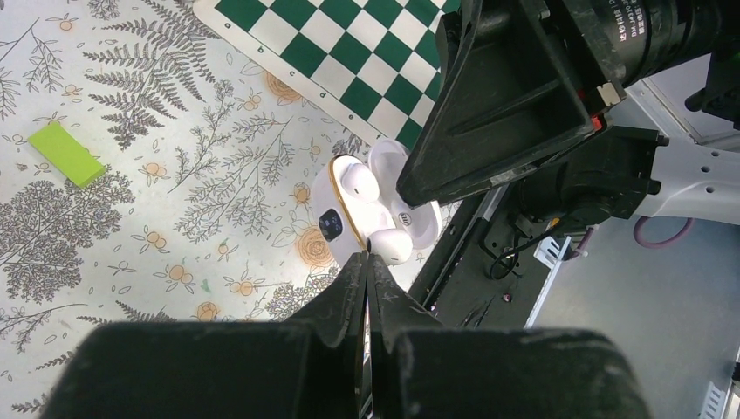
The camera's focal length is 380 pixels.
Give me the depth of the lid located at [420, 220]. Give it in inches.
approximately 6.5 inches
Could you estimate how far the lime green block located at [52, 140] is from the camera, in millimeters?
approximately 296 millimeters
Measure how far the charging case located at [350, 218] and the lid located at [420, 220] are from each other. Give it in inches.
approximately 1.2 inches
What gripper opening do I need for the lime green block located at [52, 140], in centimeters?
approximately 2.5 centimeters
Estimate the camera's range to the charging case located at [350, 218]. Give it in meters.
approximately 0.156 meters
